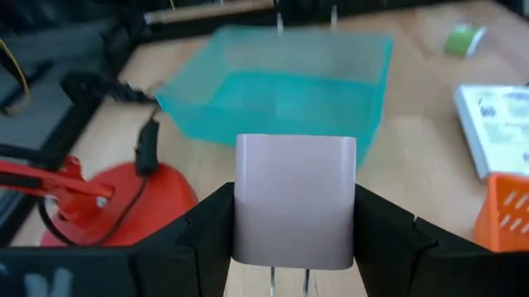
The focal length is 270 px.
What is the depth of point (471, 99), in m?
0.29
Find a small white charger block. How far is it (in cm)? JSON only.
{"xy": [294, 180], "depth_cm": 8.3}
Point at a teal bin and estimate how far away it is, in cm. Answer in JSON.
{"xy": [293, 82], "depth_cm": 40.7}
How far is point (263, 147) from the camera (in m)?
0.09
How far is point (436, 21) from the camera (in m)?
0.48
